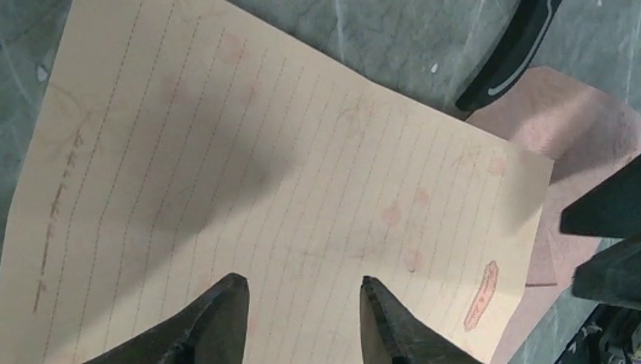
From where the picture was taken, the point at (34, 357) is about 147 millimetres away.
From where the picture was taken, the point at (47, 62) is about 136 millimetres away.
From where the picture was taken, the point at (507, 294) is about 286 millimetres away.
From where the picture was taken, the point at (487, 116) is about 252 millimetres away.
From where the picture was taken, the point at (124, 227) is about 156 millimetres away.
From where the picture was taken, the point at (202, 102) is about 163 millimetres away.
